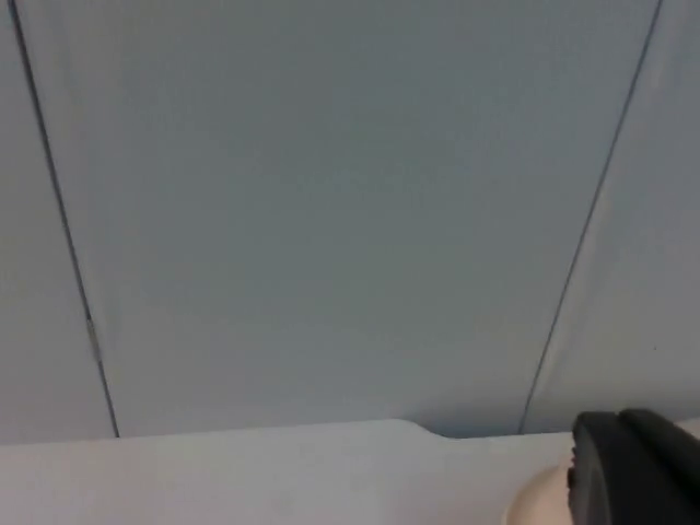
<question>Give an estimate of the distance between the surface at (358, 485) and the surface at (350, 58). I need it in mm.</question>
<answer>Looks like 375 millimeters.</answer>
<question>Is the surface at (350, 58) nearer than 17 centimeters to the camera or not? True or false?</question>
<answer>False.</answer>
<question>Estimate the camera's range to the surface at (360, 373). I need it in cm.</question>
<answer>The surface at (360, 373) sits about 61.5 centimeters away.</answer>
